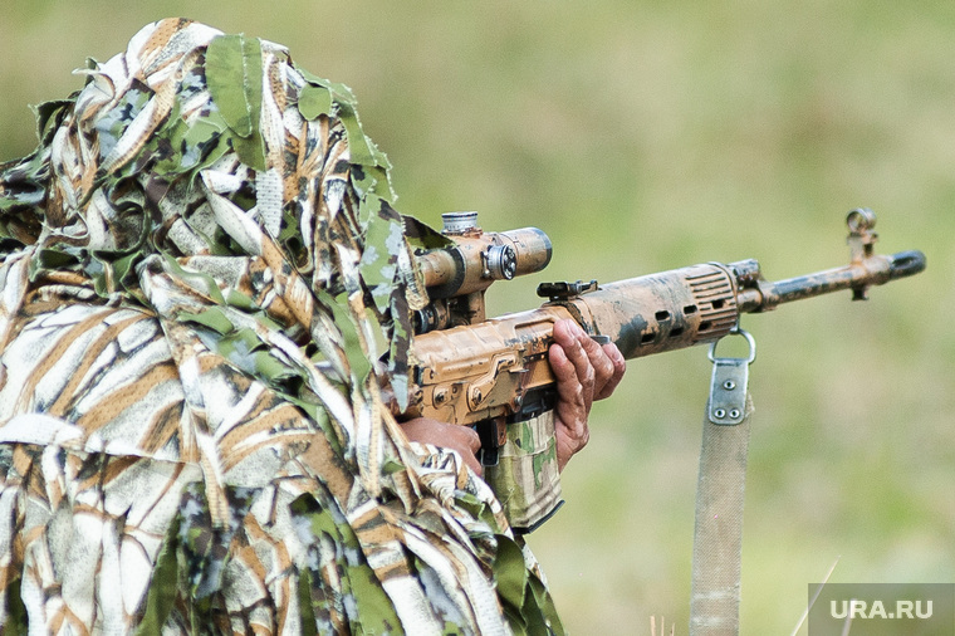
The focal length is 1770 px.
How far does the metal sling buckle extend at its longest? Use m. 0.07 meters
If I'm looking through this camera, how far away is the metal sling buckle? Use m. 1.35 meters
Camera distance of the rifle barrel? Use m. 1.44 meters
